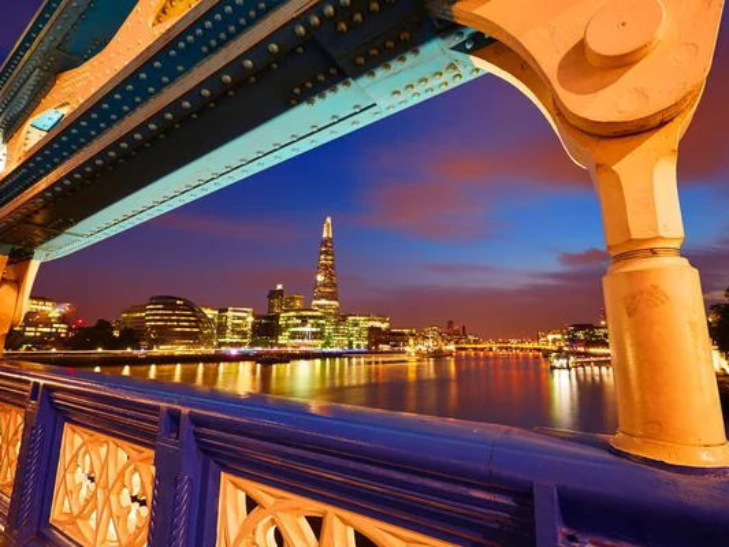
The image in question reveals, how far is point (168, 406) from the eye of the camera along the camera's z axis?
1705 mm

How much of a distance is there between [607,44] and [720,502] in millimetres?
1185

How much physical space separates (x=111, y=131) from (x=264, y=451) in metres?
3.17

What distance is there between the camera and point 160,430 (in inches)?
66.4

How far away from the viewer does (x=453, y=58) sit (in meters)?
2.03

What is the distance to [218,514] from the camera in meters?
1.59

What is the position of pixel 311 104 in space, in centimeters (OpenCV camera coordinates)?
(-34, -107, 247)

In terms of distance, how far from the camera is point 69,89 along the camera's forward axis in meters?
5.35

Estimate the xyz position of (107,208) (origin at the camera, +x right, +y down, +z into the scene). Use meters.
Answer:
(-2.98, -0.75, 4.56)

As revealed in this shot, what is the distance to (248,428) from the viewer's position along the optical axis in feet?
4.57

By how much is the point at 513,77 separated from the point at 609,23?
60 centimetres

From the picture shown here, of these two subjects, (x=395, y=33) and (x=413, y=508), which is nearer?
(x=413, y=508)

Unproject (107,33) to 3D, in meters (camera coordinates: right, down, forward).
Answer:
(-3.25, -3.03, 4.96)

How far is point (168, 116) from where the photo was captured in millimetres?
2848

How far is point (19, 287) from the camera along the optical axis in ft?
21.9

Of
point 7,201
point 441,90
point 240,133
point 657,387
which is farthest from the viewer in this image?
point 7,201

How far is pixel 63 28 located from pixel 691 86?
6258 mm

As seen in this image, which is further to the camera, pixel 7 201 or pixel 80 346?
pixel 80 346

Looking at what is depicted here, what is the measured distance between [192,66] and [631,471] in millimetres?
3150

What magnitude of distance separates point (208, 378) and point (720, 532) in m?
52.8

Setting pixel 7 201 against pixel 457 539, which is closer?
pixel 457 539

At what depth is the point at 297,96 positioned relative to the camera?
2.45m

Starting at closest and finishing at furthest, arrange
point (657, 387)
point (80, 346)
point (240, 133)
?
point (657, 387)
point (240, 133)
point (80, 346)
